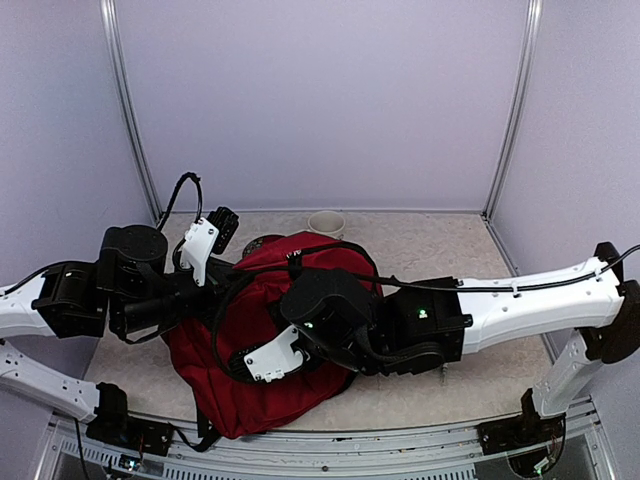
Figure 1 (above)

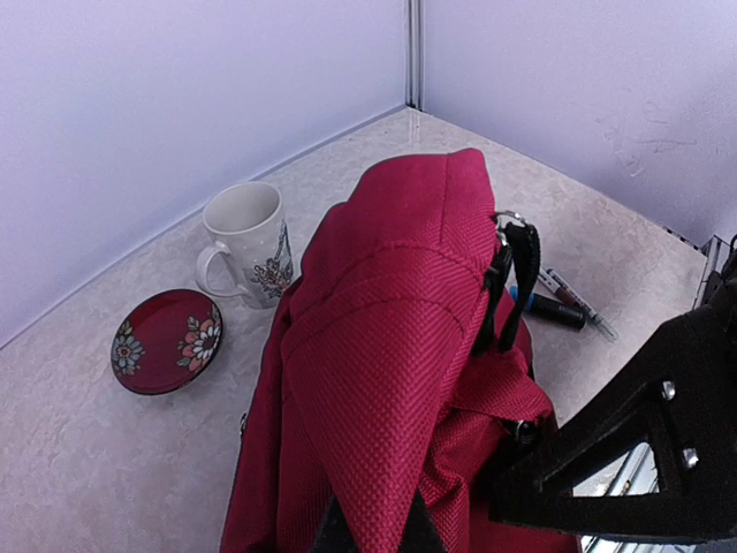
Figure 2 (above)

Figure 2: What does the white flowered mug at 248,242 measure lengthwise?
144 mm

